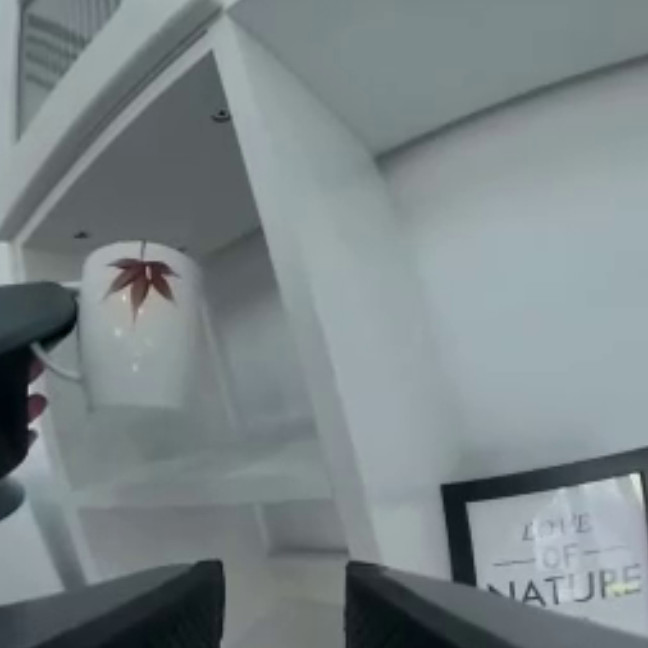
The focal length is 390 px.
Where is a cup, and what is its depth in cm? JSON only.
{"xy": [139, 326], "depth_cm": 20.1}
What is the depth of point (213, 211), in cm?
37.7
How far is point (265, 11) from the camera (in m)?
0.172
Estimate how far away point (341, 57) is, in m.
0.222
